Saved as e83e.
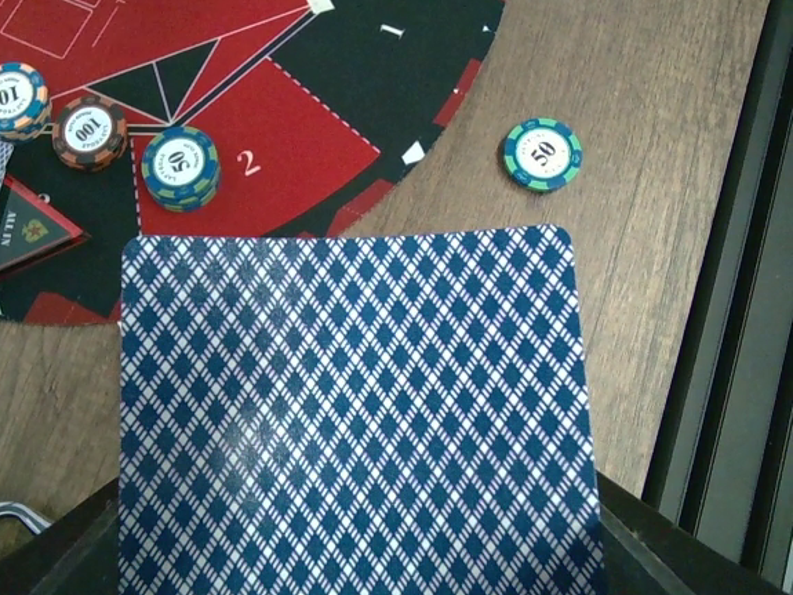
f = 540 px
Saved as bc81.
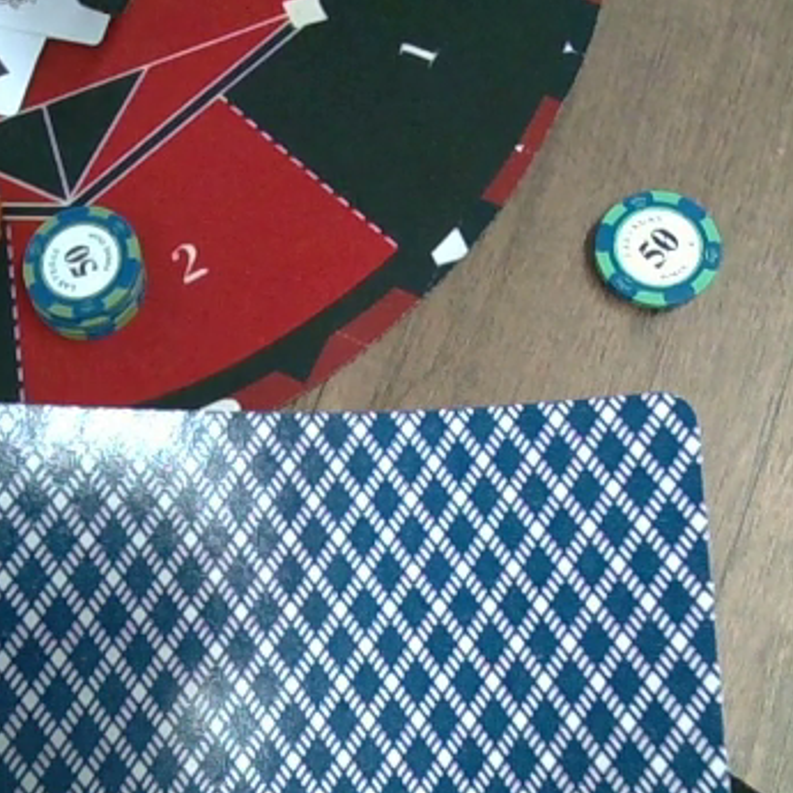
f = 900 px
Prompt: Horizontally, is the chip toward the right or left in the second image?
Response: Right

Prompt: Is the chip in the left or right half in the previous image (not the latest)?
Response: Right

